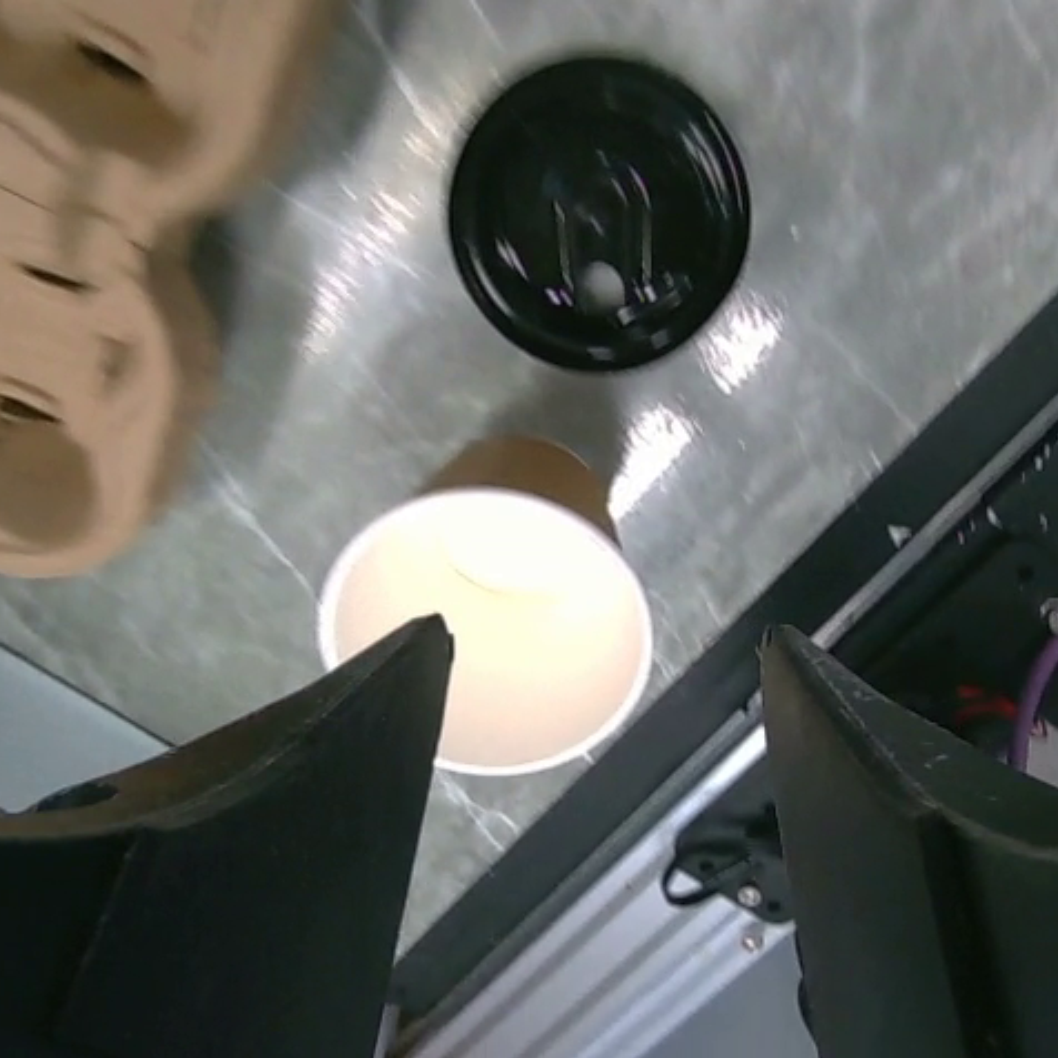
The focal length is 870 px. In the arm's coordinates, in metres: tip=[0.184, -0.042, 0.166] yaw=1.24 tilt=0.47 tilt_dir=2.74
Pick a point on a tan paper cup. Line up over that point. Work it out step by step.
Tan paper cup: pixel (503, 550)
Going straight down, the gripper lands at: (607, 399)
Error right in the image ≈ -0.039 m
Error up in the image ≈ -0.057 m
Image right, in the arm's axes = (cos(yaw), sin(yaw)) = (cos(1.24), sin(1.24)) = (0.325, 0.946)
Image up, in the arm's axes = (-sin(yaw), cos(yaw)) = (-0.946, 0.325)
Move = error right · image right + error up · image up = -0.039 · (0.325, 0.946) + (-0.057) · (-0.946, 0.325) = (0.041, -0.055) m
New position = tip + move = (0.184, -0.042) + (0.041, -0.055) = (0.225, -0.097) m
Distance to move = √(0.041² + (-0.055)²) = 0.069 m
Lined up before moving (within 0.02 m)? 0.069 ≥ 0.02, so no
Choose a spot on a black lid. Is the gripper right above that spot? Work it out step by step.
Black lid: pixel (599, 210)
Going straight down, the gripper lands at: (607, 399)
Error right in the image ≈ -0.002 m
Error up in the image ≈ 0.063 m
Image right, in the arm's axes = (cos(yaw), sin(yaw)) = (cos(1.24), sin(1.24)) = (0.325, 0.946)
Image up, in the arm's axes = (-sin(yaw), cos(yaw)) = (-0.946, 0.325)
Move = error right · image right + error up · image up = -0.002 · (0.325, 0.946) + 0.063 · (-0.946, 0.325) = (-0.060, 0.019) m
New position = tip + move = (0.184, -0.042) + (-0.060, 0.019) = (0.124, -0.023) m
Distance to move = √((-0.060)² + 0.019²) = 0.063 m
Lined up (within 0.02 m)? 0.063 ≥ 0.02, so no
